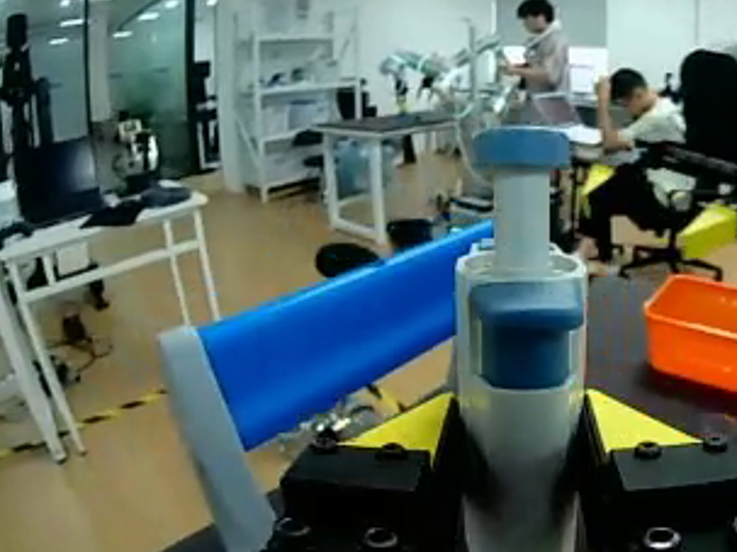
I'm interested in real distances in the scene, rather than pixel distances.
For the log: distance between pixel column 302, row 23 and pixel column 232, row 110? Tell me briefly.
Straight line: 1.07 m.

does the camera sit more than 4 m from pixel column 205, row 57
yes

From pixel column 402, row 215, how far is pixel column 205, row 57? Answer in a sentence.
I'd say 3.27 m.

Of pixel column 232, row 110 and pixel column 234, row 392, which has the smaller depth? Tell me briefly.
pixel column 234, row 392

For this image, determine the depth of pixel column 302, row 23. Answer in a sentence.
It's about 4.50 m away.

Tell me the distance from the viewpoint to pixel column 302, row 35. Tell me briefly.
Close to 4.45 m.

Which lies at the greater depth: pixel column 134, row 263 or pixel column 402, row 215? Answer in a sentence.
That would be pixel column 402, row 215.

